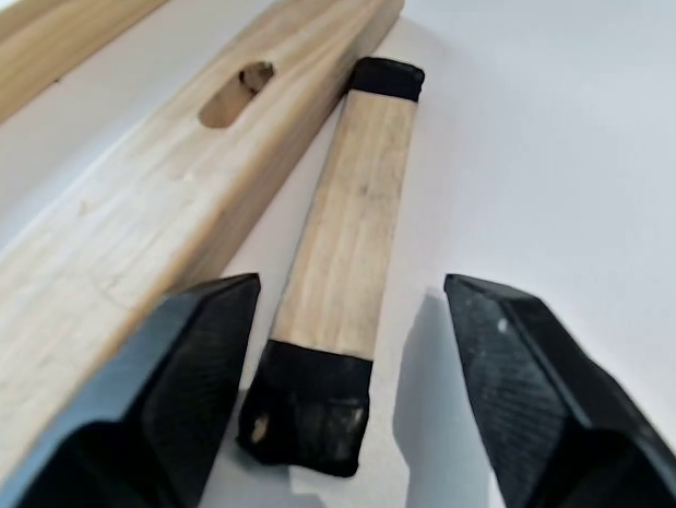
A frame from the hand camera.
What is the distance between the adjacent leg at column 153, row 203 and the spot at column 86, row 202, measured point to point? ~1.8 cm.
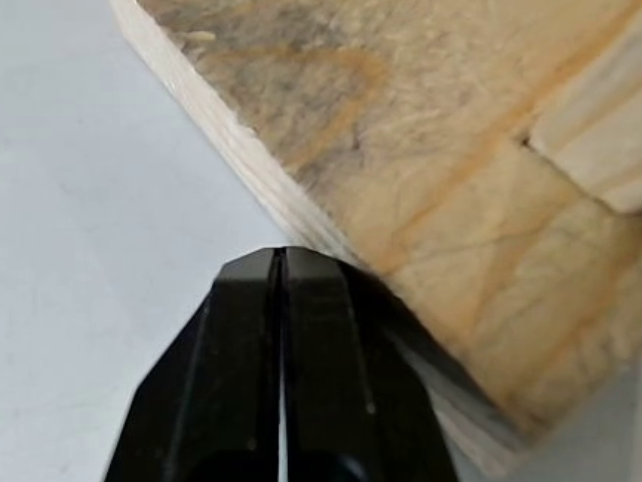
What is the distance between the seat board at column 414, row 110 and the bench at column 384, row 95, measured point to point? ~0.7 cm.
